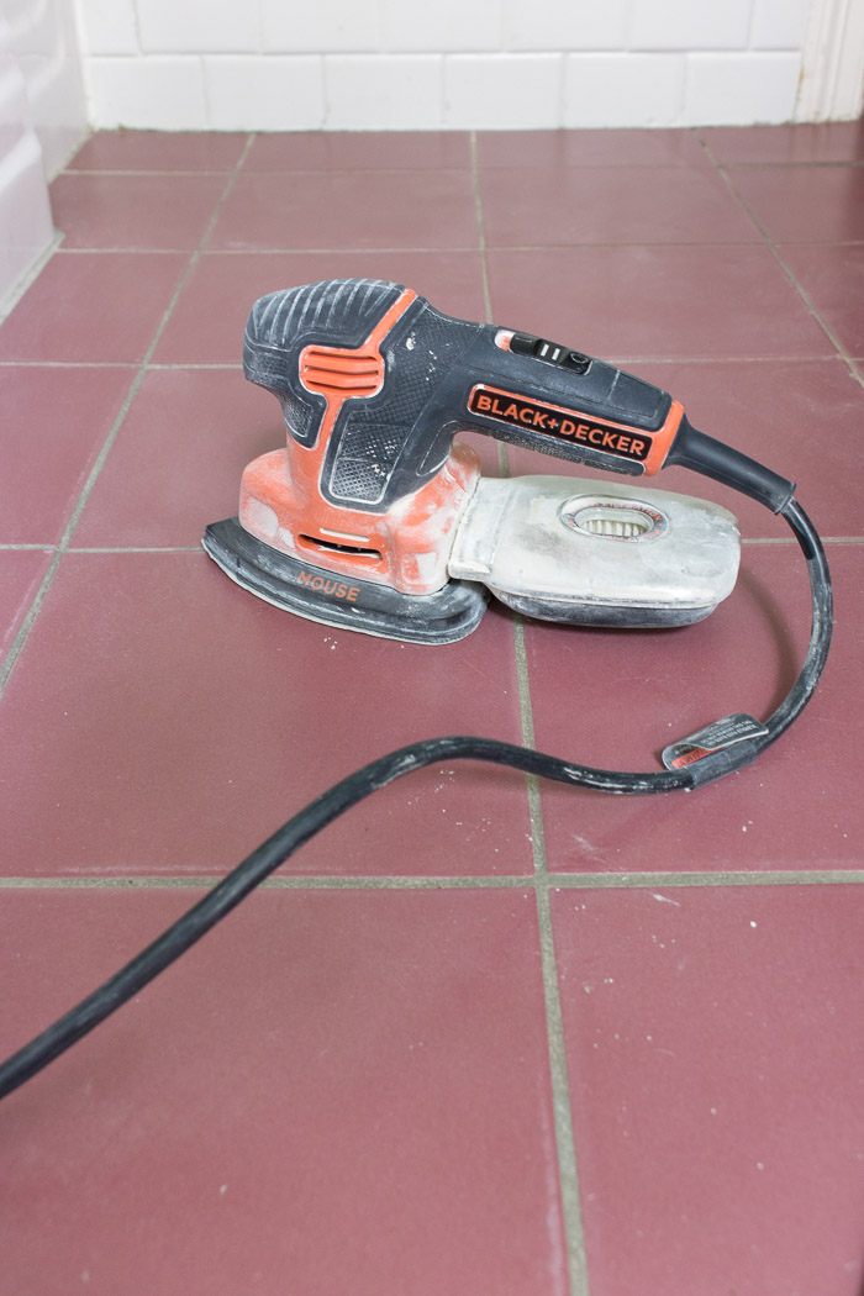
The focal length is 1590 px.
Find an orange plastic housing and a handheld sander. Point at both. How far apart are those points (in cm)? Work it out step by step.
Orange plastic housing: pixel (352, 530), depth ≈ 65.6 cm
Handheld sander: pixel (468, 527), depth ≈ 66.0 cm
Offset across the image ≈ 4.8 cm
Depth offset = 66.0 − 65.6 = 0.4 cm
Total distance = √(offset across the image² + depth offset²) = √(4.8² + 0.4²) = 4.8 cm
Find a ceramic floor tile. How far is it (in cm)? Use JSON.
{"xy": [188, 459], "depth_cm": 78.5}
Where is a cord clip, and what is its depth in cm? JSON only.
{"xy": [712, 739], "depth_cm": 60.3}
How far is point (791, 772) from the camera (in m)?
0.602
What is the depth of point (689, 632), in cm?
66.6
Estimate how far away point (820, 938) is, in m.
0.545
